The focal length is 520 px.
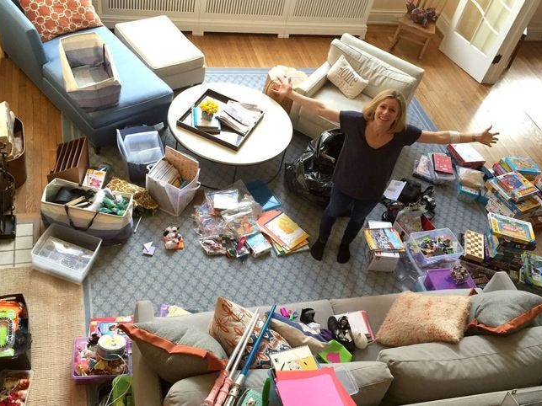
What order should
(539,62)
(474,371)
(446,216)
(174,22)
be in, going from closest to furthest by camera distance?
1. (474,371)
2. (446,216)
3. (174,22)
4. (539,62)

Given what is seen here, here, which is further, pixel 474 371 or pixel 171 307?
pixel 171 307

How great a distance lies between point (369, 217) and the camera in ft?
12.3

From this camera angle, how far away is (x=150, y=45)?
4055 millimetres

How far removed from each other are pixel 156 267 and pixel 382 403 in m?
1.57

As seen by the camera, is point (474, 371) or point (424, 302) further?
point (424, 302)

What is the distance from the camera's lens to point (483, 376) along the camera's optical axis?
2.14 meters

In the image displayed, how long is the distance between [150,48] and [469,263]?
9.21ft

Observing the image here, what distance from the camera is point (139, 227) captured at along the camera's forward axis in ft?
11.0

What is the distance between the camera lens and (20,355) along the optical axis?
2.43m

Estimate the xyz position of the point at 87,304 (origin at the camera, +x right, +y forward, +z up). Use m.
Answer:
(-1.01, 2.90, -0.56)

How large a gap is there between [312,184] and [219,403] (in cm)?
202

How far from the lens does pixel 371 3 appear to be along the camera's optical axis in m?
5.27

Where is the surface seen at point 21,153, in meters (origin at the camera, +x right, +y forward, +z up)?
(-1.53, 3.25, 0.30)

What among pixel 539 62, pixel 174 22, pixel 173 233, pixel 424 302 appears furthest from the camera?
pixel 539 62

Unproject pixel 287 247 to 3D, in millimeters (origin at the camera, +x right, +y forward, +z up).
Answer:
(110, 3401, -287)

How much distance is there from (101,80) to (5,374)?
2050 mm

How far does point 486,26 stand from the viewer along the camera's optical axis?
16.7 ft

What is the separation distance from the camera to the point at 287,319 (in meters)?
2.33

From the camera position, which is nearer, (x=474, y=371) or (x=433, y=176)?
(x=474, y=371)

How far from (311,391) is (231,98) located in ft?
8.29

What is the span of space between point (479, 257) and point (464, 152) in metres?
1.17

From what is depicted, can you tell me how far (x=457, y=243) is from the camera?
3.47 m
